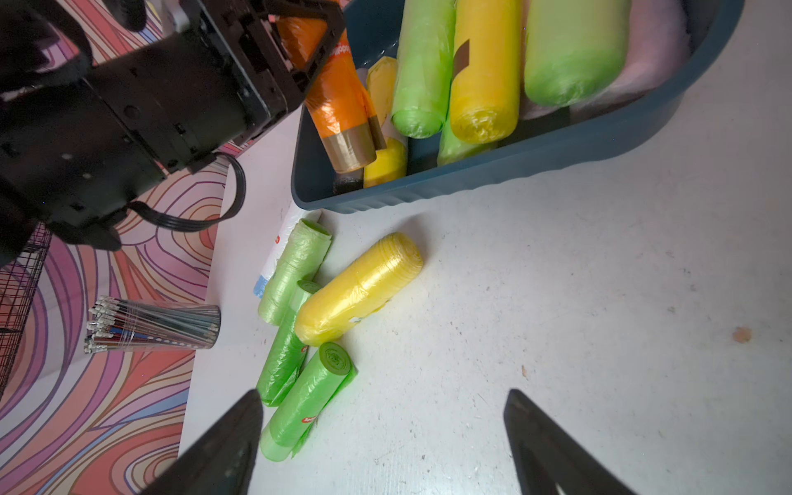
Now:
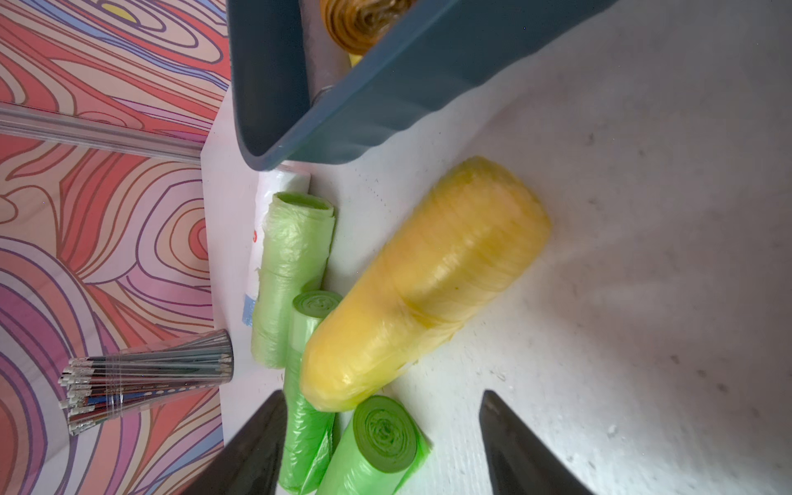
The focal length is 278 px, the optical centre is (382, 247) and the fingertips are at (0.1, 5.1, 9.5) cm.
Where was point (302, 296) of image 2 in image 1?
[302, 281]
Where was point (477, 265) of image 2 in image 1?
[391, 275]
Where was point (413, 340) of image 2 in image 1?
[361, 304]
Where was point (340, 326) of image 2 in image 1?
[326, 294]
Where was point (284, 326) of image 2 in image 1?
[286, 297]
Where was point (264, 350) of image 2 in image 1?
[269, 310]
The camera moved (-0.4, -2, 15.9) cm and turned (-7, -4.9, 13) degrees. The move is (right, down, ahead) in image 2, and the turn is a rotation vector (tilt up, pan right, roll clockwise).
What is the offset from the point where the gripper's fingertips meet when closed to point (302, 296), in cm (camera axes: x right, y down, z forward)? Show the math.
In image 1: (302, 281)
Lens distortion: small
Corrected for the turn = (302, 281) rotated by (7, 4.9, -13) degrees = (333, 261)
Disparity in y = 261 - 296 = -35 px
Pixels from centre = 261 - 247 = 14 px
Depth = (focal length * move down - pixels from centre * move ahead) / disparity = (278 * (-2) - 14 * 15.9) / (-35) = (-556 - 222.6) / (-35) = -778.6 / (-35) = 22.2 cm
Right of the camera ≈ -6.4 cm
Down from the camera ≈ 3.7 cm
From the fingertips = (right, down, depth) - fingertips = (-6.4, 3.7, 22.2) - (0.1, 5.1, 9.5) = (-6.5, -1.4, 12.7) cm
Between the fingers? no
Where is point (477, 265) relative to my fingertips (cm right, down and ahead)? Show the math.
In image 1: (391, 275)
Lens distortion: small
Corrected for the turn = (391, 275) rotated by (7, 4.9, -13) degrees = (417, 236)
Disparity in x = 417 - 477 = -60 px
Pixels from centre = 417 - 382 = 35 px
Depth = (focal length * move right - pixels from centre * move ahead) / disparity = (278 * (-0.4) - 35 * 15.9) / (-60) = (-111.2 - 556.5) / (-60) = -667.7 / (-60) = 11.1 cm
Right of the camera = (x - centre x) * depth / focal length = (477 - 382) * 11.1 / 278 = 3.8 cm
Down from the camera = (y - centre y) * depth / focal length = (265 - 247) * 11.1 / 278 = 0.7 cm
From the fingertips = (right, down, depth) - fingertips = (3.8, 0.7, 11.1) - (0.1, 5.1, 9.5) = (3.7, -4.4, 1.6) cm
Between the fingers? no
